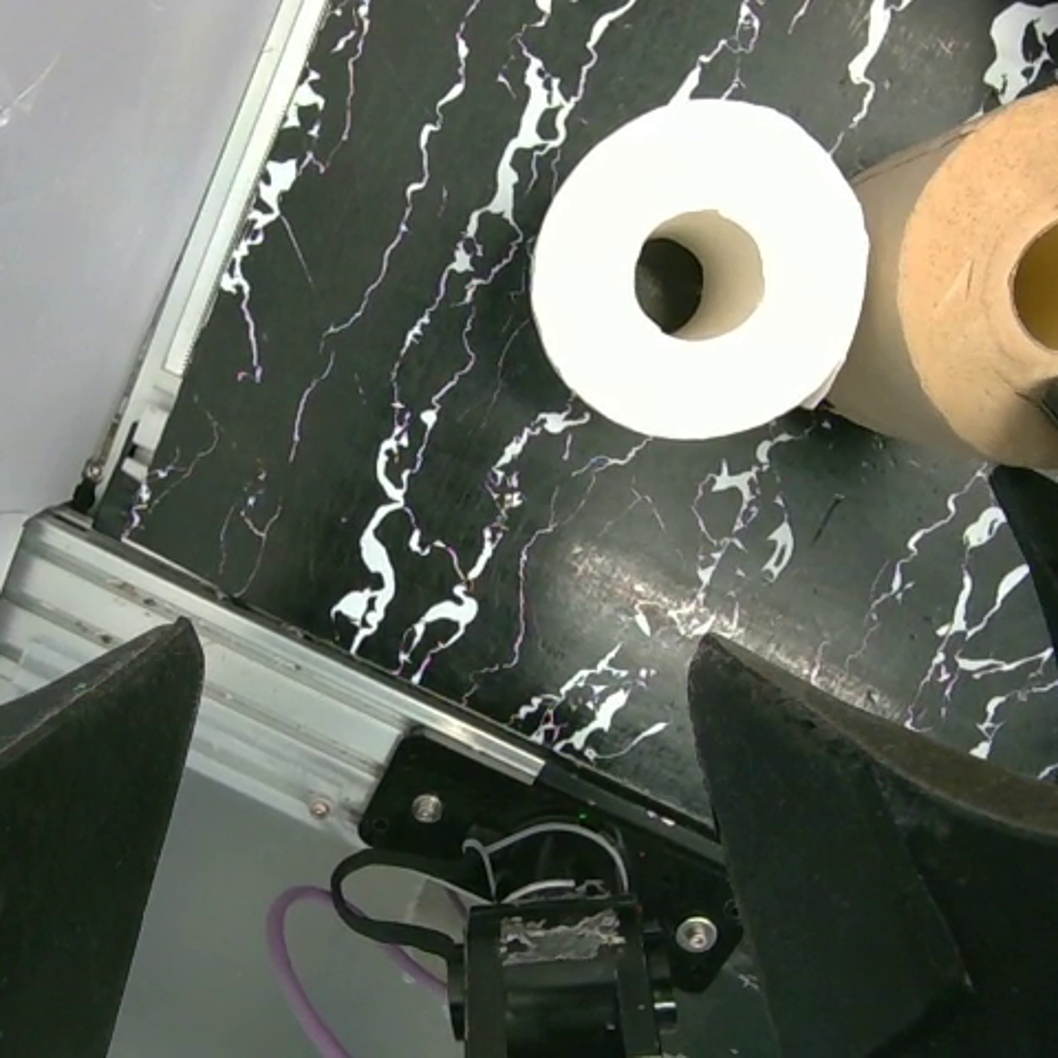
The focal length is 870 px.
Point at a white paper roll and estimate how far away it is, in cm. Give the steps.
Pixel: (721, 177)
Edges: (699, 102), (699, 437)
Apparent size = 437 - 102 = 335 px
Physical size ~ 10.2 cm
Depth = focal length * physical size / apparent size = 870 * 10.2 / 335 = 26.5 cm
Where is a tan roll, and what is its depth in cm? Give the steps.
Pixel: (1021, 230)
Edges: (999, 111), (999, 459)
Apparent size = 459 - 111 = 348 px
Physical size ~ 10.3 cm
Depth = focal length * physical size / apparent size = 870 * 10.3 / 348 = 25.8 cm
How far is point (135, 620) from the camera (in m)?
0.428
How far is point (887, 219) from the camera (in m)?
0.270
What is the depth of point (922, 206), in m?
0.256
